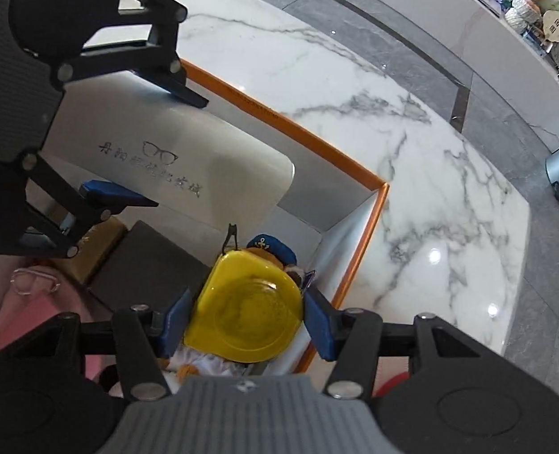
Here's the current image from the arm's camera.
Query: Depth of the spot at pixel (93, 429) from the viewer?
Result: 4.2 cm
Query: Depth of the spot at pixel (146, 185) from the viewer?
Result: 17.8 cm
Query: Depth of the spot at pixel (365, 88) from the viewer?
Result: 40.0 cm
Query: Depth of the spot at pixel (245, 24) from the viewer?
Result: 38.7 cm
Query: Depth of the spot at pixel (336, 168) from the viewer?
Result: 22.4 cm
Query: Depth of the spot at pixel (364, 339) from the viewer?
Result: 8.1 cm
